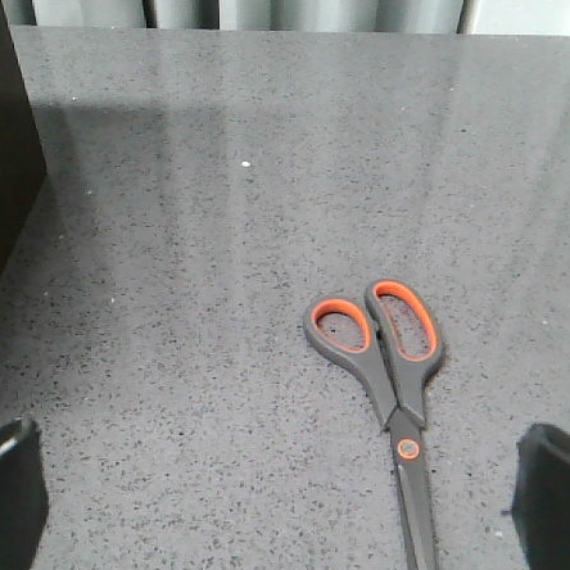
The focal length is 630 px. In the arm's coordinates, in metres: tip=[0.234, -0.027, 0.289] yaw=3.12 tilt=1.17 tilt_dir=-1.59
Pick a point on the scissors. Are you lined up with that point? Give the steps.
Scissors: pixel (393, 375)
Where the gripper would land if it went straight down: below the image
Error right in the image ≈ 0.055 m
Error up in the image ≈ 0.153 m
Image right, in the arm's axes = (cos(yaw), sin(yaw)) = (cos(3.12), sin(3.12)) = (-1.000, 0.022)
Image up, in the arm's axes = (-sin(yaw), cos(yaw)) = (-0.022, -1.000)
Move = error right · image right + error up · image up = 0.055 · (-1.000, 0.022) + 0.153 · (-0.022, -1.000) = (-0.058, -0.152) m
Target = tip + move = (0.234, -0.027) + (-0.058, -0.152) = (0.176, -0.179) m
Length of the move = √((-0.058)² + (-0.152)²) = 0.163 m
Lined up (within 0.02 m)? 0.163 ≥ 0.02, so no
